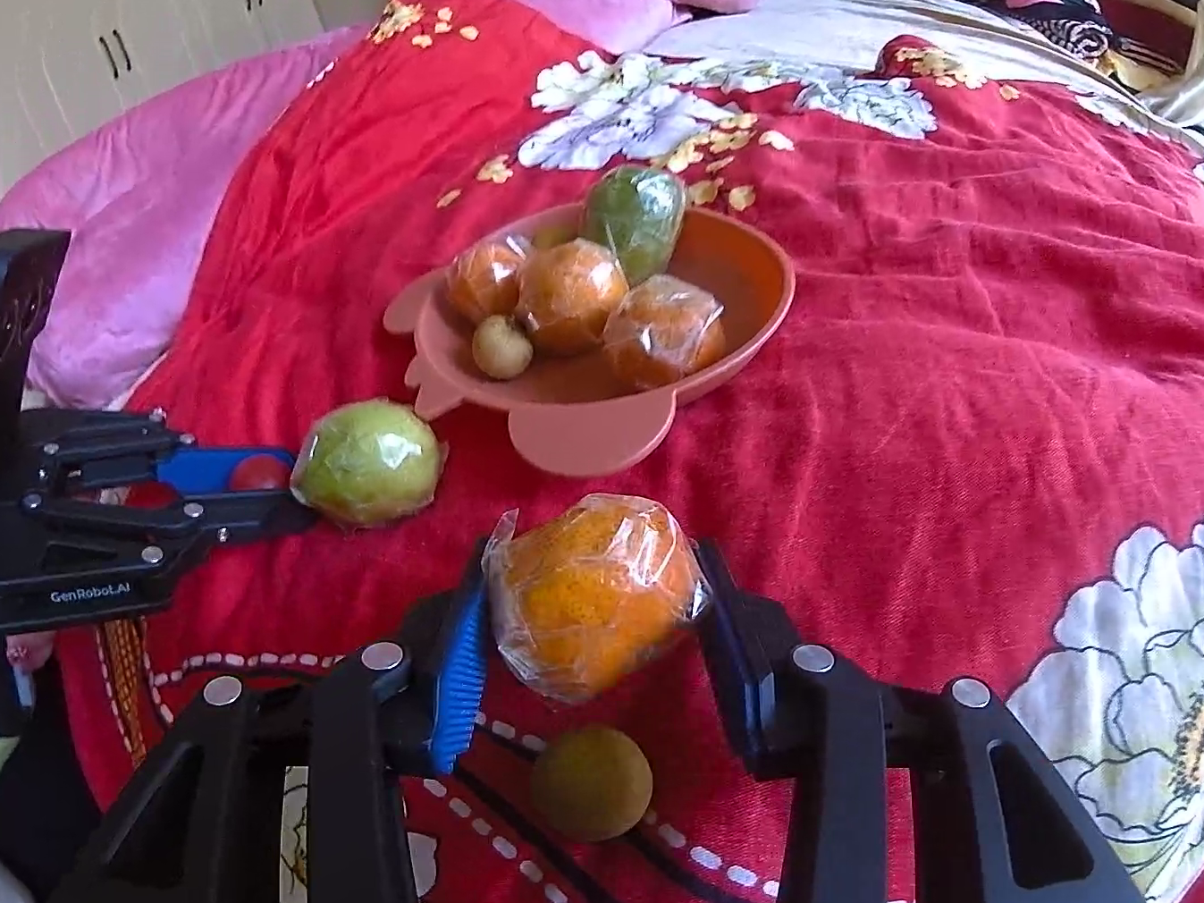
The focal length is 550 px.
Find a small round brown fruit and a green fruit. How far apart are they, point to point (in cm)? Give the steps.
Small round brown fruit: pixel (594, 774), depth ~ 9.4 cm
Green fruit: pixel (635, 206), depth ~ 20.3 cm
Difference across the image ~ 15.5 cm
Depth difference = 20.3 - 9.4 = 10.9 cm
Total distance = sqrt(difference across the image**2 + depth difference**2) = sqrt(15.5**2 + 10.9**2) = 18.9 cm
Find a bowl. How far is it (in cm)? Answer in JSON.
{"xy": [575, 419], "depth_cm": 15.3}
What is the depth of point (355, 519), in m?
0.16
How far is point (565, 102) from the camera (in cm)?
44.6
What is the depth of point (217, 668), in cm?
13.9
